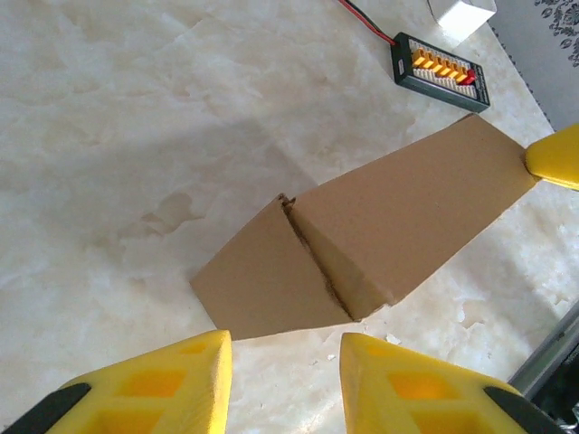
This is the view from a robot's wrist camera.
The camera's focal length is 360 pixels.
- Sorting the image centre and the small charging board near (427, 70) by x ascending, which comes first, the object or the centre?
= the centre
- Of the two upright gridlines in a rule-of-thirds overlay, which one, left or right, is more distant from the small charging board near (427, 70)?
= left
